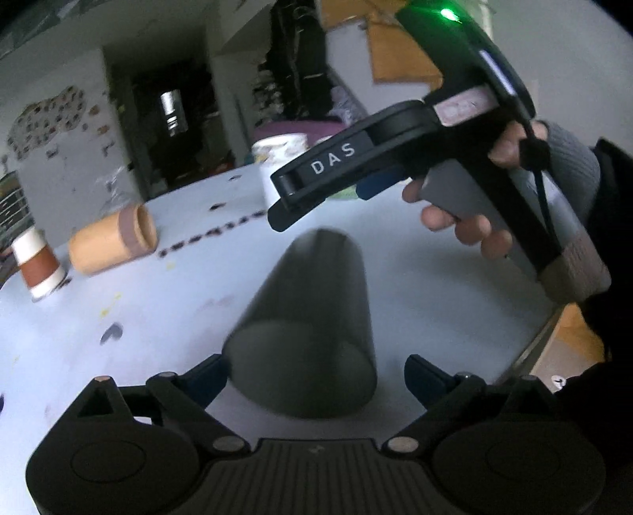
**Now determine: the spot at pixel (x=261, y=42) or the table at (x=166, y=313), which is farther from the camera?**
spot at pixel (x=261, y=42)

